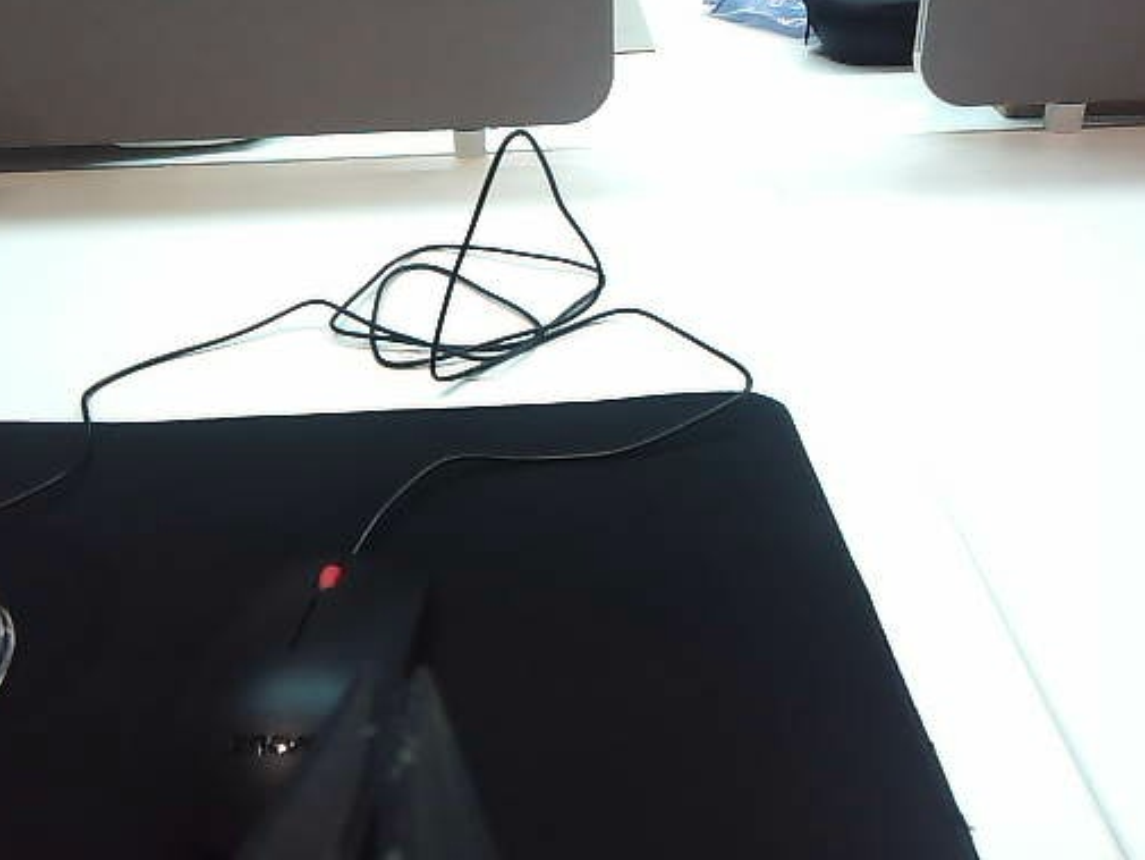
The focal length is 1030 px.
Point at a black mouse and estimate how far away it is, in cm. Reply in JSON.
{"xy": [329, 622], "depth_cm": 29.0}
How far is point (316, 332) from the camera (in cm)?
51.2
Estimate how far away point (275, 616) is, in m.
0.29
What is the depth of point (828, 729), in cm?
28.1
